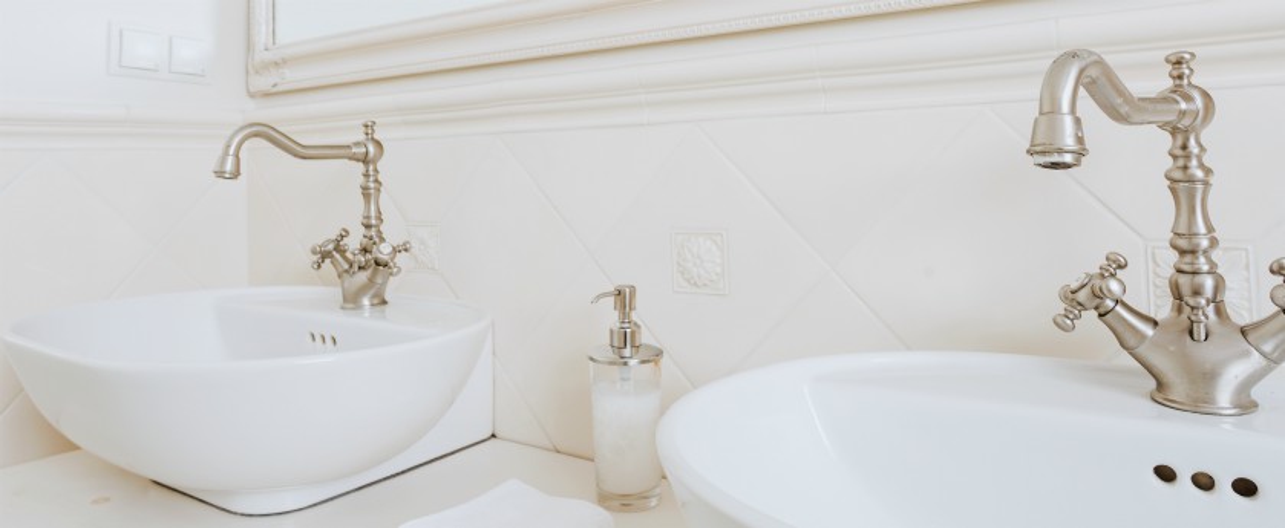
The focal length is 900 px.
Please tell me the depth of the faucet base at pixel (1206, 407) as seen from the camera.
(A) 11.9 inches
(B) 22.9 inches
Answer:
B
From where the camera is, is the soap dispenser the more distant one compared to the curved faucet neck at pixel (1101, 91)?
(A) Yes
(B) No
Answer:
A
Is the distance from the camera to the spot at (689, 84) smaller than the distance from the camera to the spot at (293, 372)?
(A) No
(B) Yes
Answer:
A
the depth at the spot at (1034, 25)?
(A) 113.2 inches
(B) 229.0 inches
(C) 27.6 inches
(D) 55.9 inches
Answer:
C
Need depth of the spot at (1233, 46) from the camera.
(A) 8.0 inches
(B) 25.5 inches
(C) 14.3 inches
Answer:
B
